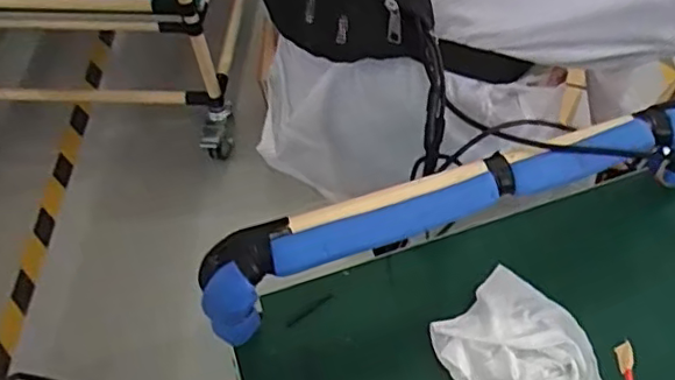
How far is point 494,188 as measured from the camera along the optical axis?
1.763 feet

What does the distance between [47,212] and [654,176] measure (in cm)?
127.6

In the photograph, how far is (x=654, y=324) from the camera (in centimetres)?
63.3

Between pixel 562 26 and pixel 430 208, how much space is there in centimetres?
22.3

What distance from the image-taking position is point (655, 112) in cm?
56.9

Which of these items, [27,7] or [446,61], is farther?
[27,7]

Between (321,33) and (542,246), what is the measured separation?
0.302 m

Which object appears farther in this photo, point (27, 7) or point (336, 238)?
point (27, 7)

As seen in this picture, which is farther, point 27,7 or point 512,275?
point 27,7

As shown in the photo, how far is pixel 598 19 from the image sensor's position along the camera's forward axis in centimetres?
60.1

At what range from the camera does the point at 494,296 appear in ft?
2.028

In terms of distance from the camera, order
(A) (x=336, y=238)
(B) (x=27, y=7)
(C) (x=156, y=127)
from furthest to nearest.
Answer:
(C) (x=156, y=127) → (B) (x=27, y=7) → (A) (x=336, y=238)

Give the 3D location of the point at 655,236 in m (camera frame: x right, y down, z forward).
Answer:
(0.329, 0.048, 0.656)

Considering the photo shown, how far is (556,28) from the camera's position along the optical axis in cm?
59.7

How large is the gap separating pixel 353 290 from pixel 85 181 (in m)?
1.142

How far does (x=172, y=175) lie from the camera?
5.291 ft

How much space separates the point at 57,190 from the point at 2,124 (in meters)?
0.201

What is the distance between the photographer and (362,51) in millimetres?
623

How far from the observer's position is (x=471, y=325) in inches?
23.80

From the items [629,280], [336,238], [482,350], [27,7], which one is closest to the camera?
[336,238]

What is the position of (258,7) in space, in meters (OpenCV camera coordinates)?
(-0.164, -0.392, 1.446)

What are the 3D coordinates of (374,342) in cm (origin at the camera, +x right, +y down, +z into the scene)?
(3.6, 13.9, 62.3)

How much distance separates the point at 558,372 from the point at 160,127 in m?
1.236
